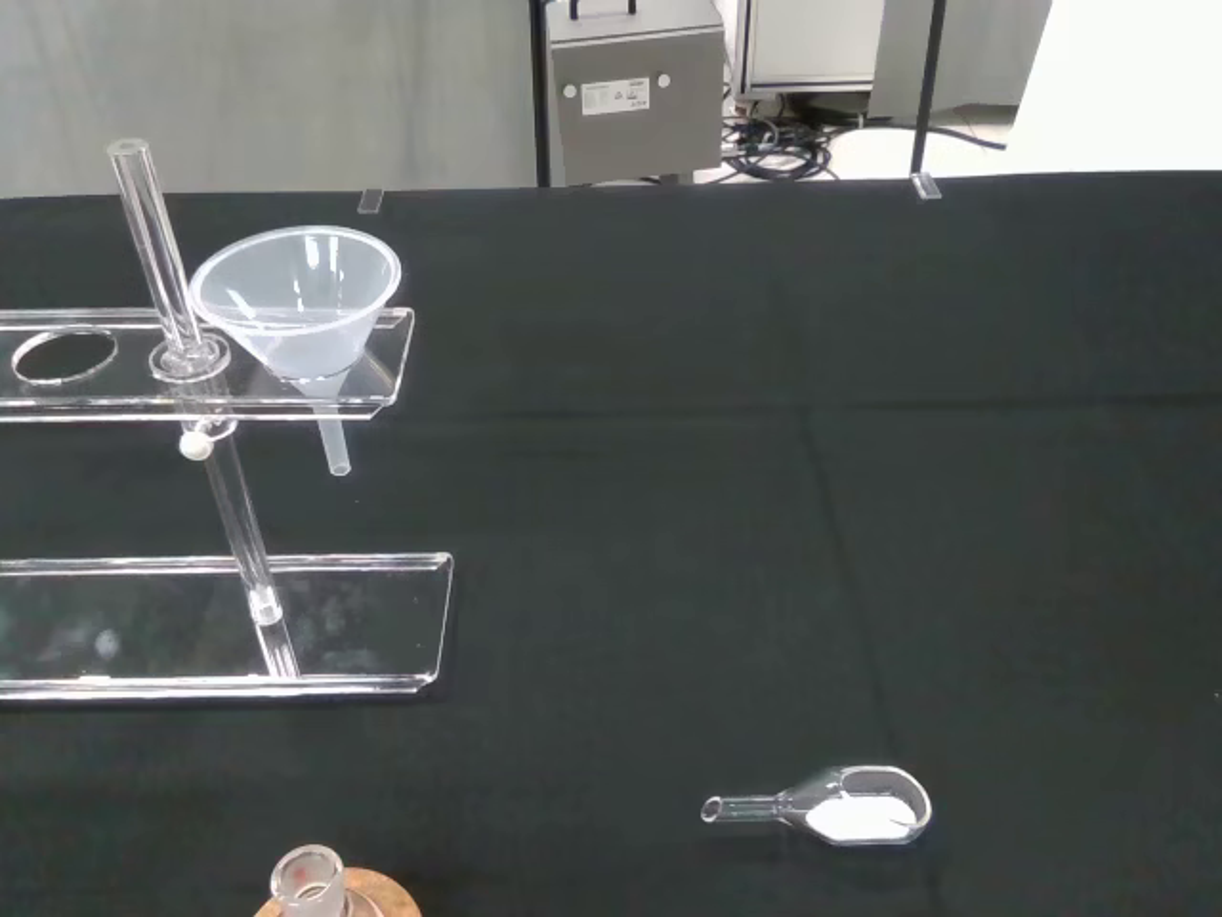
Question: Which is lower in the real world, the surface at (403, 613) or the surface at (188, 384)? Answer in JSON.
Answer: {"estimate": "surface at (403, 613)"}

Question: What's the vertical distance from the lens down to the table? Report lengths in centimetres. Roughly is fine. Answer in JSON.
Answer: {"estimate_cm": 49}

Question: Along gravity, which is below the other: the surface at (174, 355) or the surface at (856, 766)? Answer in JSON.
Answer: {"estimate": "surface at (856, 766)"}

